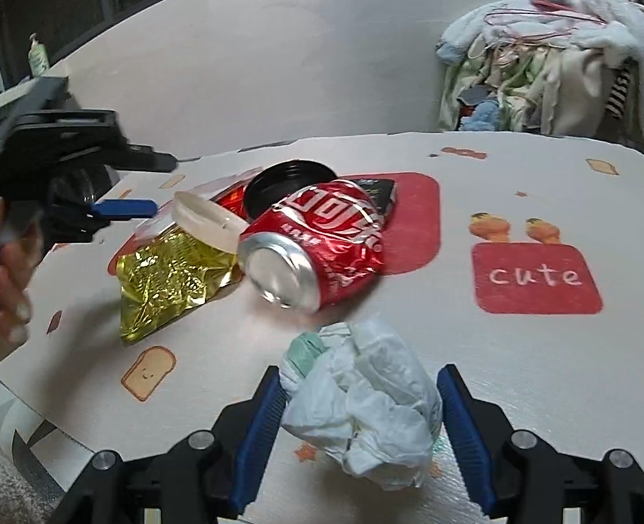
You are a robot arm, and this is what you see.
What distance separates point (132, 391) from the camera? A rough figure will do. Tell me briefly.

It's roughly 212 millimetres from the lens.

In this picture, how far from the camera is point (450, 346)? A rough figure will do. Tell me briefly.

It's about 186 millimetres away.

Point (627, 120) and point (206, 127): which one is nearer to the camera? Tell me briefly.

Point (627, 120) is the nearer one.

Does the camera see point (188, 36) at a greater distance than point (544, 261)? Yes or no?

yes

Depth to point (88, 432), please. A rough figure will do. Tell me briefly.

Around 188 millimetres.

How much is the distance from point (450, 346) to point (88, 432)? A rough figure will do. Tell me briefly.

Straight line: 260 millimetres.

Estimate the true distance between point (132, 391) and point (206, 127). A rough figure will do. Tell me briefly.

Approximately 1158 millimetres.

